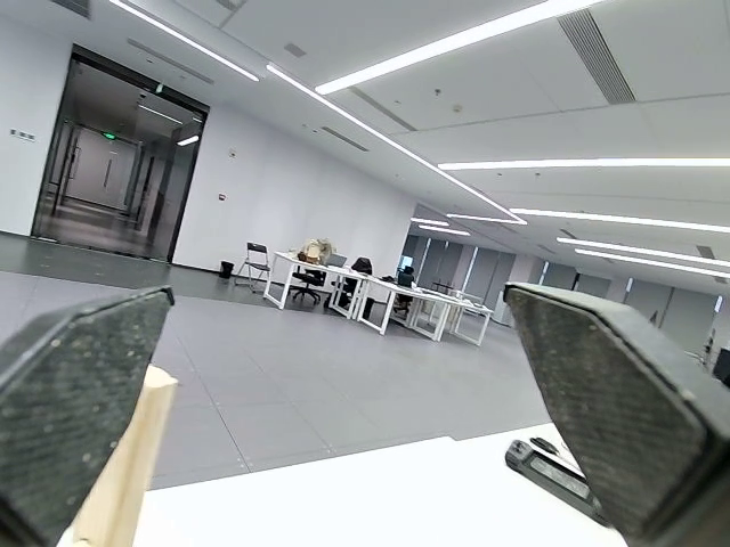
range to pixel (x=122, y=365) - 73 millimetres
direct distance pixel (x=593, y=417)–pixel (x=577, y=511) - 759 millimetres
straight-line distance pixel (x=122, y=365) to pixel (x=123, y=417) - 11 millimetres
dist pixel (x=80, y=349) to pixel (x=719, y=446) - 95 millimetres
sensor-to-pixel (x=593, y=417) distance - 63 millimetres
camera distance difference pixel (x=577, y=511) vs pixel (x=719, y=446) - 574 millimetres
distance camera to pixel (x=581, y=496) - 623 millimetres
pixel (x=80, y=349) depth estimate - 60 millimetres
